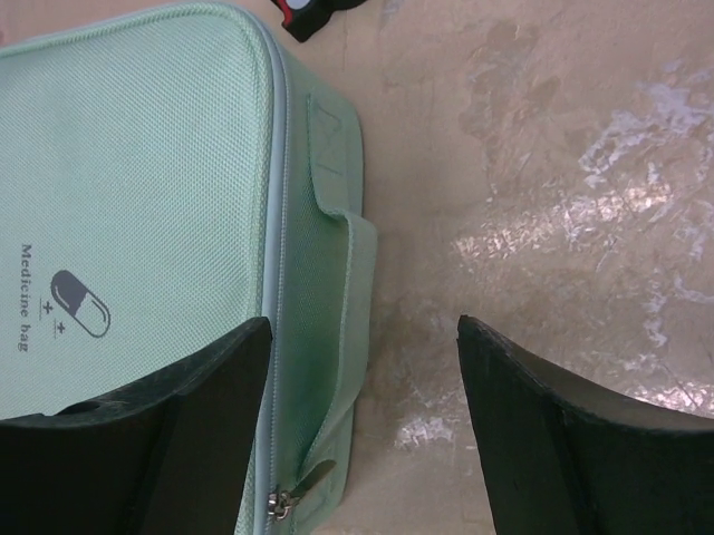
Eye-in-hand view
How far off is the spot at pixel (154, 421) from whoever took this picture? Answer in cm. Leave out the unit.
6.9

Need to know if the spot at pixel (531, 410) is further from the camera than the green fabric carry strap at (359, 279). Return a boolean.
False

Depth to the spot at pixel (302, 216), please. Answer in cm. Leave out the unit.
17.2

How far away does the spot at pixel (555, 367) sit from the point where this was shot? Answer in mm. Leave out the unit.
99

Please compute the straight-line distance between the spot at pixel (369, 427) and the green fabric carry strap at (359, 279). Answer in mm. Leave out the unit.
93

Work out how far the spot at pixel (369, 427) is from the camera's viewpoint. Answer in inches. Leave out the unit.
9.5

